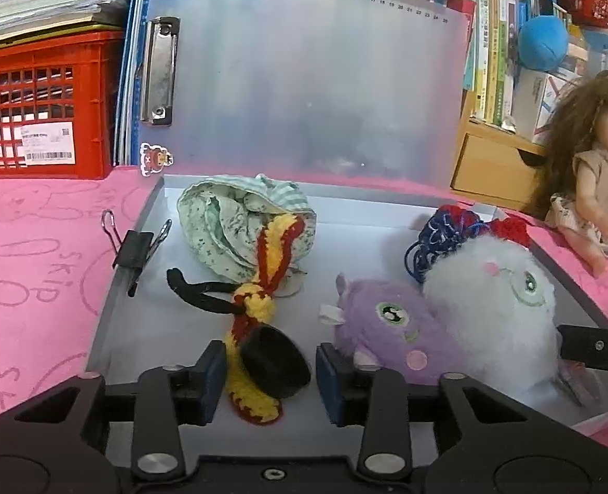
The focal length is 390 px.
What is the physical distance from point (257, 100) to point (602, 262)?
0.403 m

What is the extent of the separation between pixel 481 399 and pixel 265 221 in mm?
159

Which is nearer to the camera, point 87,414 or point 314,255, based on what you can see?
point 87,414

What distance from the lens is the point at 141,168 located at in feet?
1.060

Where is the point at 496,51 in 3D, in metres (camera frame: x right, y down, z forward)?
(0.260, -0.260, 0.422)

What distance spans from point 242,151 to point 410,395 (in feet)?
1.004

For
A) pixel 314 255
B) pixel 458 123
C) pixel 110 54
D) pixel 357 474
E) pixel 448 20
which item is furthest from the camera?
pixel 458 123

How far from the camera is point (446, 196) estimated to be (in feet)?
1.334

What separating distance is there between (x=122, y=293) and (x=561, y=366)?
245 millimetres

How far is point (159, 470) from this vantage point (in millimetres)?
54

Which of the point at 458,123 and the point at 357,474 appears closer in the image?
the point at 357,474

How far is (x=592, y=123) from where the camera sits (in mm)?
355

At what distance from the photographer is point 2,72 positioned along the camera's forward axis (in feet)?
0.854

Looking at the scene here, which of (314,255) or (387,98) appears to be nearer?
(314,255)

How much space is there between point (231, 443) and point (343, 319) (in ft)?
0.227

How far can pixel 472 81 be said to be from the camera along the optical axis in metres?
0.423

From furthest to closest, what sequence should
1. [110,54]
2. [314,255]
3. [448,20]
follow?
[448,20]
[110,54]
[314,255]

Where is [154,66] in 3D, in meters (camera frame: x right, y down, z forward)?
(-0.126, -0.159, 0.292)

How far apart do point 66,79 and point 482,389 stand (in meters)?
0.381

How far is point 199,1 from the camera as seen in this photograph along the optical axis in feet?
0.937

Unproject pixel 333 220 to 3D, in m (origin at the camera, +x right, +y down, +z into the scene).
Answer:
(0.023, -0.021, 0.310)

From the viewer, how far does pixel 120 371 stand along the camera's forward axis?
154mm

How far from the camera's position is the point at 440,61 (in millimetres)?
354
